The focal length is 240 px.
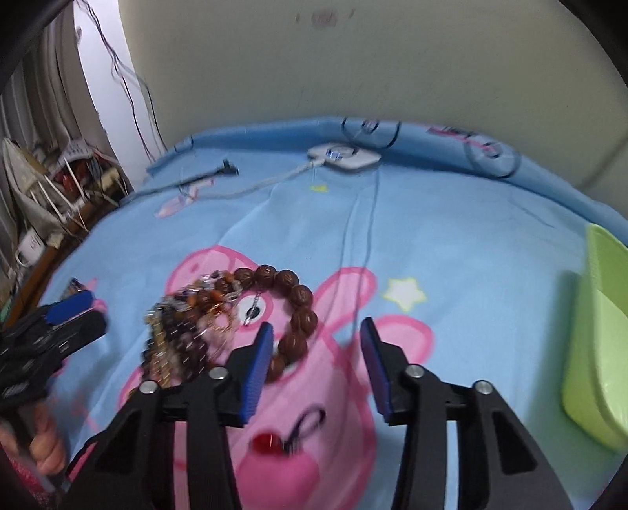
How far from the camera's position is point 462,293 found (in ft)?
0.466

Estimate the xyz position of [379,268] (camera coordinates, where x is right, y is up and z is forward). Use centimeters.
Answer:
(4.5, -0.1, 16.8)

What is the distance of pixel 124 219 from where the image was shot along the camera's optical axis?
320mm

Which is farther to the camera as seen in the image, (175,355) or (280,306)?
(280,306)

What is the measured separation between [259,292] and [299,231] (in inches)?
2.70

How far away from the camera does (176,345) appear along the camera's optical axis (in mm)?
125

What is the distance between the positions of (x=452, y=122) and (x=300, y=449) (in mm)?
348

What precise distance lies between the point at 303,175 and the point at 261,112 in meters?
0.183

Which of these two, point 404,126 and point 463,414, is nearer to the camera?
point 463,414

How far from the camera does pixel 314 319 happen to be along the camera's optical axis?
0.465 feet

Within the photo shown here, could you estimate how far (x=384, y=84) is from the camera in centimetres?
22.9

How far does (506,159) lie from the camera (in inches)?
7.40

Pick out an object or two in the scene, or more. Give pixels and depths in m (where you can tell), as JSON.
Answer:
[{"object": "bin", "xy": [601, 353]}, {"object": "sheet", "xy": [470, 243], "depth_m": 0.169}, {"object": "beads", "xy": [306, 321], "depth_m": 0.138}]

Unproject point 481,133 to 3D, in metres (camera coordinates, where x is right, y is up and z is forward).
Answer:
(0.203, 0.166, 0.209)

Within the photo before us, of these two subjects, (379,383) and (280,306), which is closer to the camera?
(379,383)

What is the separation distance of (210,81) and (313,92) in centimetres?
22.9

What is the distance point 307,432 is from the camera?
10.5 cm

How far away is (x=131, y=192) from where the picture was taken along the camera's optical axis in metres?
0.509
